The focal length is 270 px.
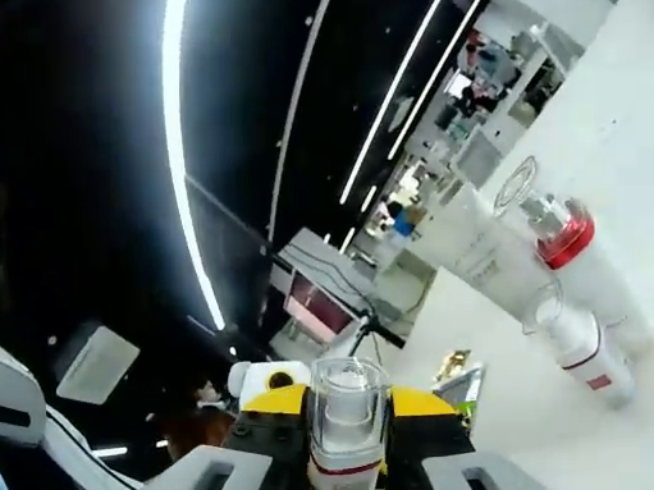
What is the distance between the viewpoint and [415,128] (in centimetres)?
488.8

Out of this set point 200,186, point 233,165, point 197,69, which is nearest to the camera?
point 200,186

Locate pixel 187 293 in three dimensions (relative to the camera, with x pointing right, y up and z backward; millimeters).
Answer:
(-1755, -578, -3028)

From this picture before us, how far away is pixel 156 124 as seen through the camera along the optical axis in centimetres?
158.4

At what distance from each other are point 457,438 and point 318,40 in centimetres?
326.6

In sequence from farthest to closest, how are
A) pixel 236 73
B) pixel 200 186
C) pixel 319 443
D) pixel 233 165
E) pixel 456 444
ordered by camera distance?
pixel 233 165, pixel 236 73, pixel 200 186, pixel 319 443, pixel 456 444

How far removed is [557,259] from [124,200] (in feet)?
7.934

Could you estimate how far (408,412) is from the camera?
0.077m

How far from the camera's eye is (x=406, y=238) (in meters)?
3.247

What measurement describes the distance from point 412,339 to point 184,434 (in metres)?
0.675

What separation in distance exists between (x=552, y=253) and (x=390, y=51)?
4.641 m

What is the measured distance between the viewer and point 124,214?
1.778 metres

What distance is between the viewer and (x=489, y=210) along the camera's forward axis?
0.134 m

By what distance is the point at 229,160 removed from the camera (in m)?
2.694

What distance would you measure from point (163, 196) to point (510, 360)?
2527 mm

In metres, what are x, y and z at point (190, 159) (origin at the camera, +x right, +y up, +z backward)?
(-1.292, 0.813, -2.220)

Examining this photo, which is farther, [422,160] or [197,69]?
[422,160]

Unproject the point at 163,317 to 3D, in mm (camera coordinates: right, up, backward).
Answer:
(-2062, -864, -2840)

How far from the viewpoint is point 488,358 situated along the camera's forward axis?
29.5cm

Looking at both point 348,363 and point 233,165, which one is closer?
point 348,363

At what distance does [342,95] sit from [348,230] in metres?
3.065

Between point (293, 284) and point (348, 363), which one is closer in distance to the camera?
point (348, 363)

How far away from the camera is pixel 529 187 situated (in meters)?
0.106
